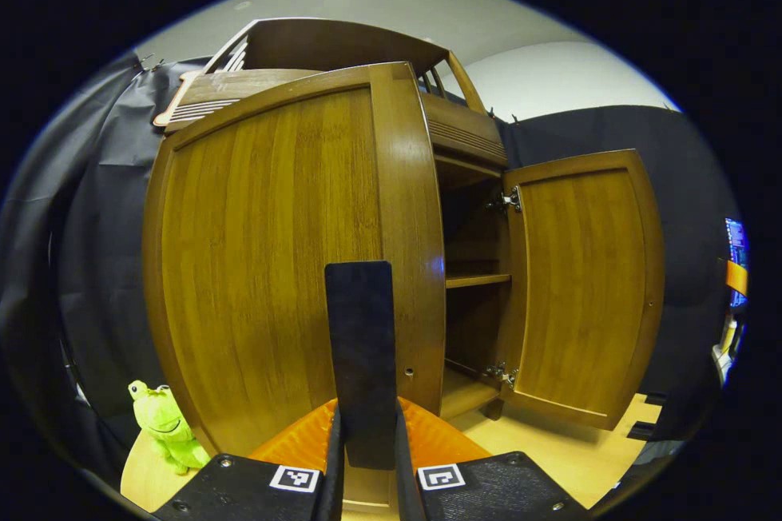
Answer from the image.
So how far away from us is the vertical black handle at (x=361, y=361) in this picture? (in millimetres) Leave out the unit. 109
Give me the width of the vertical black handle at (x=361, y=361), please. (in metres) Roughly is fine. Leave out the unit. 0.03
